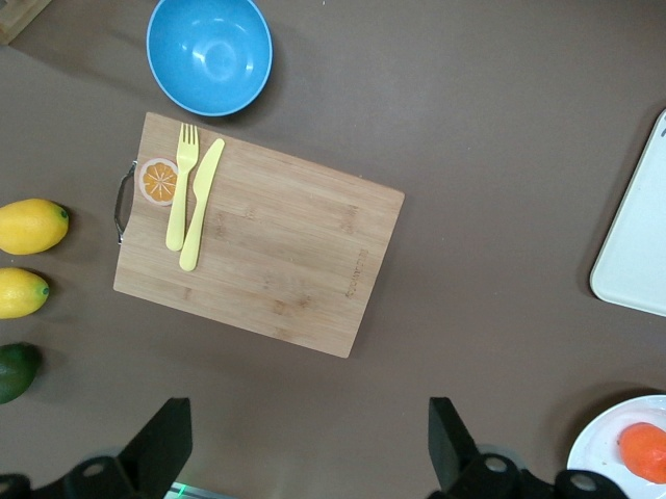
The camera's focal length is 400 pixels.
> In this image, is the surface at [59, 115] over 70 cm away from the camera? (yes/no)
No.
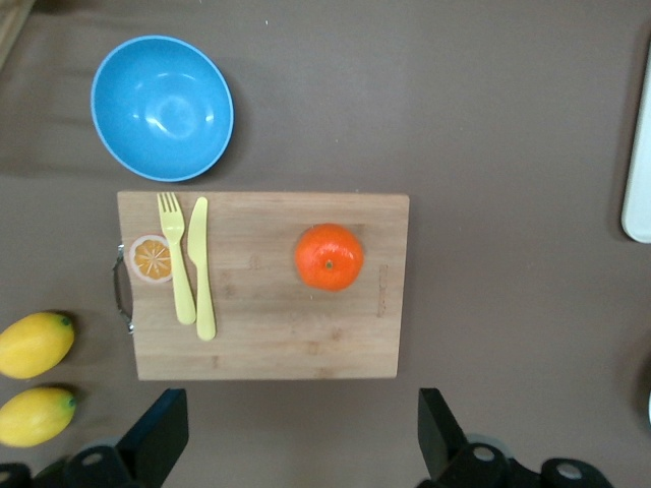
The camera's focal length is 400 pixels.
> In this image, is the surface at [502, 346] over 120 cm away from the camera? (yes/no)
No.
